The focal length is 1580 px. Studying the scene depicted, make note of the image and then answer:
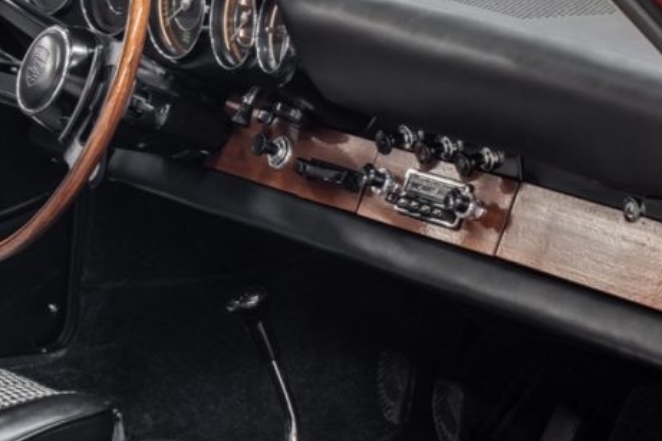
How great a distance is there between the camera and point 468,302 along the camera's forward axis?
2.20 metres

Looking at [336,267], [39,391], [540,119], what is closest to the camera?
[540,119]

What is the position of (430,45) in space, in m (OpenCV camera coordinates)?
(0.13, -0.23, 2.09)

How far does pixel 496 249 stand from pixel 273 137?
51 cm

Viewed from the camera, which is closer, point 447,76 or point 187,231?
point 447,76

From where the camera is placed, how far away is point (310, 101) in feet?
7.97

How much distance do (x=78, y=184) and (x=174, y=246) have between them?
2.80 ft

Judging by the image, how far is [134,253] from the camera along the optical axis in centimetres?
300

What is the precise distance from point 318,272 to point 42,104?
75cm

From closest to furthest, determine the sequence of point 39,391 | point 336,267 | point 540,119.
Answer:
1. point 540,119
2. point 39,391
3. point 336,267

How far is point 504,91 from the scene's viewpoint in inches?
78.7

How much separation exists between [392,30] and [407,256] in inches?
13.3

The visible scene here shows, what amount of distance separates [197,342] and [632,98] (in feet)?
4.37

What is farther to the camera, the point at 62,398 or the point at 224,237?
the point at 224,237

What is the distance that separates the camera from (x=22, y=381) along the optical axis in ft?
7.84

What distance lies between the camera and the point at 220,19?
7.85ft

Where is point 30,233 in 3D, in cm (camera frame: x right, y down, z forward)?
(-42, 2, 222)

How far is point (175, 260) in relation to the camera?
300cm

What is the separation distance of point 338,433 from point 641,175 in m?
1.12

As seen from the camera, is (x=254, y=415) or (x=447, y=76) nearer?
(x=447, y=76)

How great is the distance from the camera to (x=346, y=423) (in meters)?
2.84

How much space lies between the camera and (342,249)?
2.40 meters

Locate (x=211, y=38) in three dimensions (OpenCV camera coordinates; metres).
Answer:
(-0.18, -0.28, 2.40)
